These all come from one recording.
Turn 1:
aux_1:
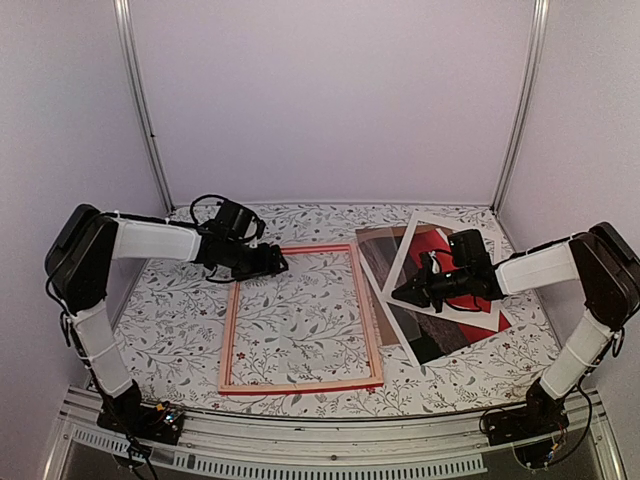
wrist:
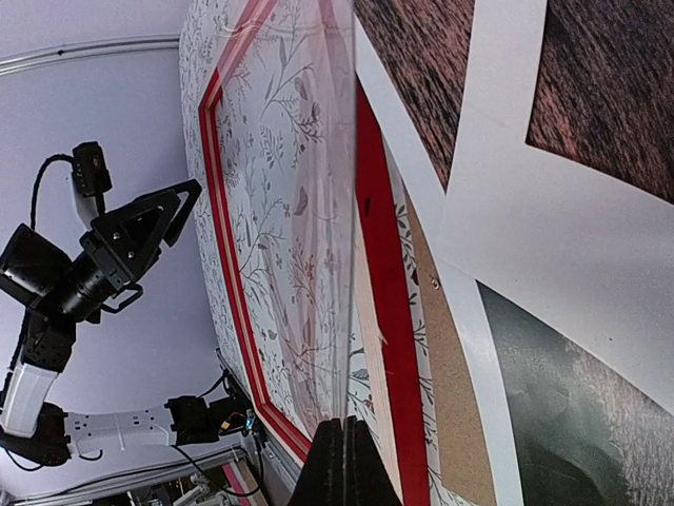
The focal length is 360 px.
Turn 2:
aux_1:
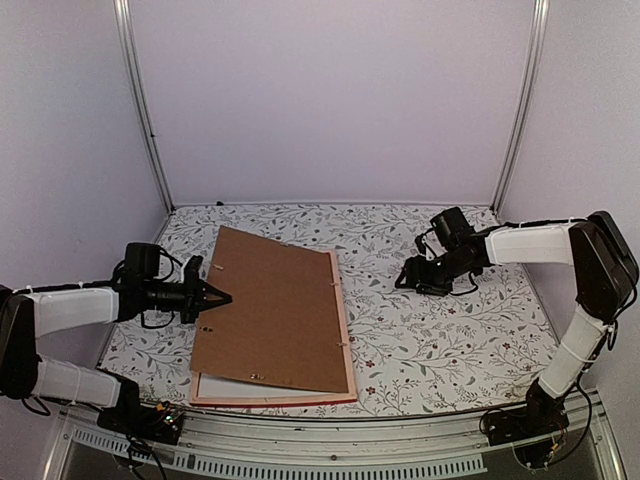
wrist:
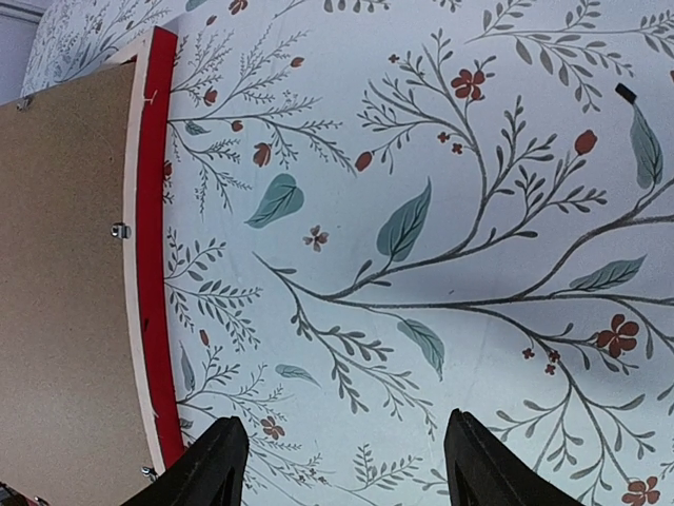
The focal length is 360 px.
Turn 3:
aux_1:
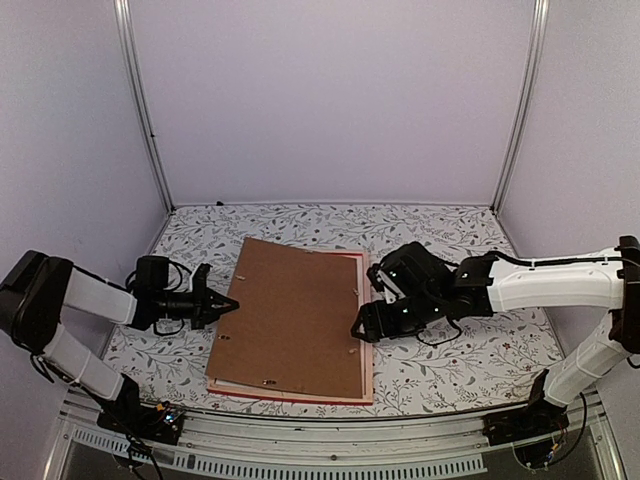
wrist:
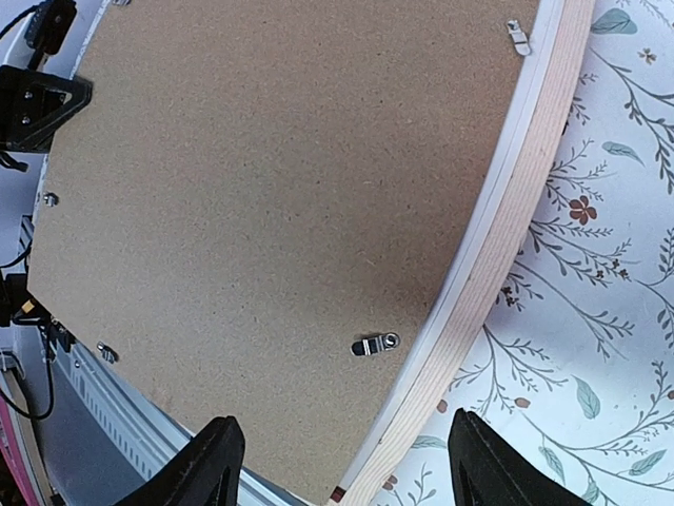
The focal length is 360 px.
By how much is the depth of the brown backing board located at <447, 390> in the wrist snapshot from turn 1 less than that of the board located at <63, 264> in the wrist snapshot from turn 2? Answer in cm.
6 cm
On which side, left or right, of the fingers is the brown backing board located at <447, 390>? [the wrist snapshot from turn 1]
right
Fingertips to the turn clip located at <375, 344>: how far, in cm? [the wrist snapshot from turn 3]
~8 cm
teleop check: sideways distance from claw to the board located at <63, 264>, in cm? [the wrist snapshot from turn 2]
20 cm left
